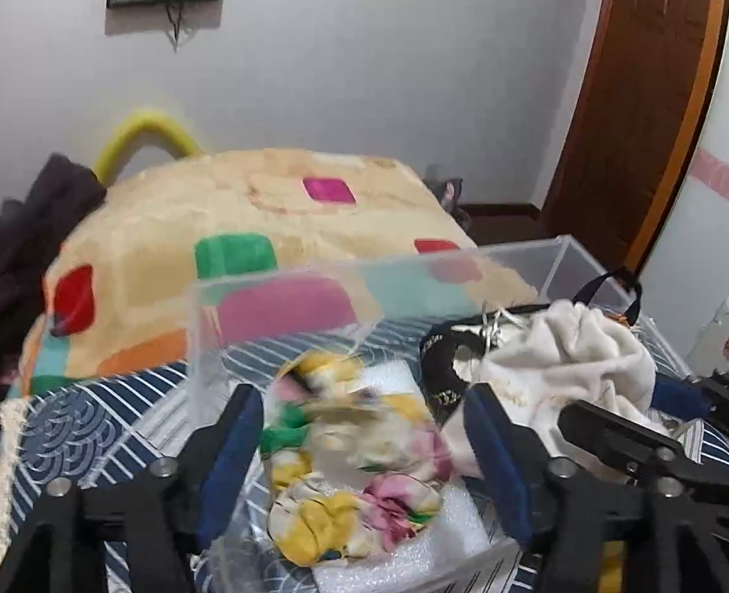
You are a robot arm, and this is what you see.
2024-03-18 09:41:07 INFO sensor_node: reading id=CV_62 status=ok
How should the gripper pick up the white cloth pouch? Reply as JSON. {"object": "white cloth pouch", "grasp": "pinch a fold of the fabric", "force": "gentle", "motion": "lift straight up, clear of the bin walls"}
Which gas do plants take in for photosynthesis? Carbon dioxide
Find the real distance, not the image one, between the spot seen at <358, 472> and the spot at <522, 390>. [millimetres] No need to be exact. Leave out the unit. 84
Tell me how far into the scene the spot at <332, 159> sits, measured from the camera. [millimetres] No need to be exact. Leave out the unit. 805
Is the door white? No, the door is brown.
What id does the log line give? The log line gives the id CV_62.
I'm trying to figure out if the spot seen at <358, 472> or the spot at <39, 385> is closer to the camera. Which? spot seen at <358, 472>
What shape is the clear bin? Rectangular, open-topped
